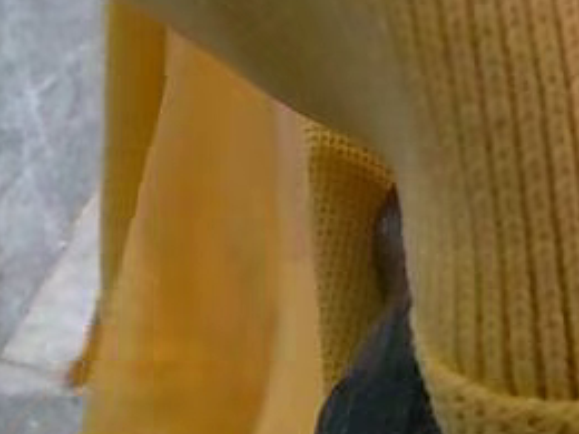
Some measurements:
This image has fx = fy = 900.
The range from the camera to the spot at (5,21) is 99 centimeters.
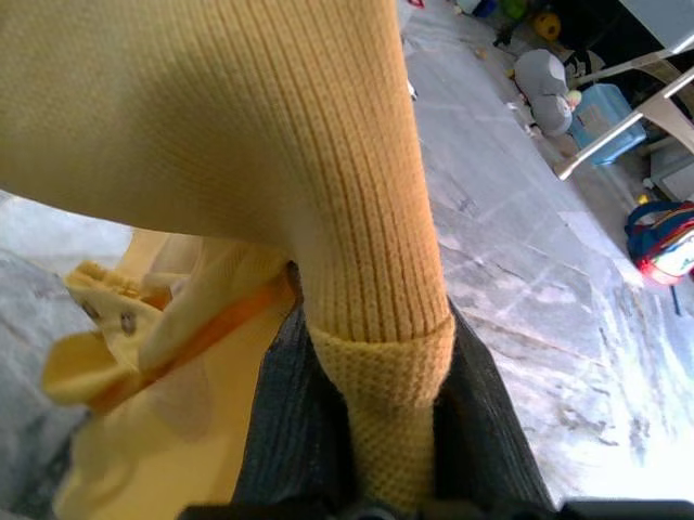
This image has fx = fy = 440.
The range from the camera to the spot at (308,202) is 6 centimeters.
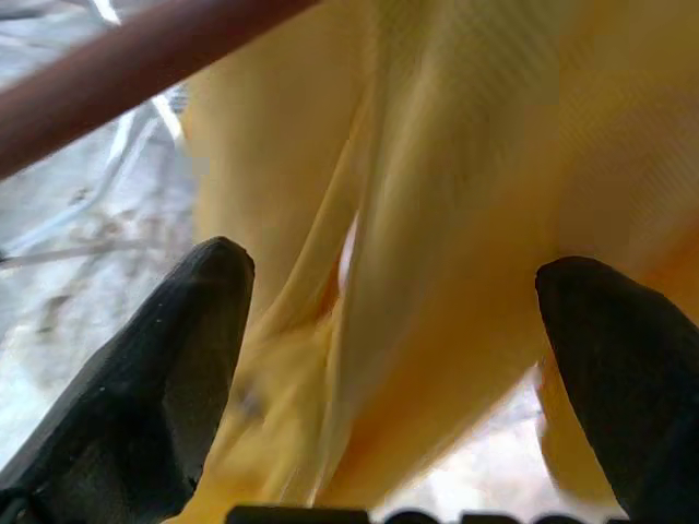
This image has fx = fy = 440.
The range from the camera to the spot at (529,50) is 6 centimeters.
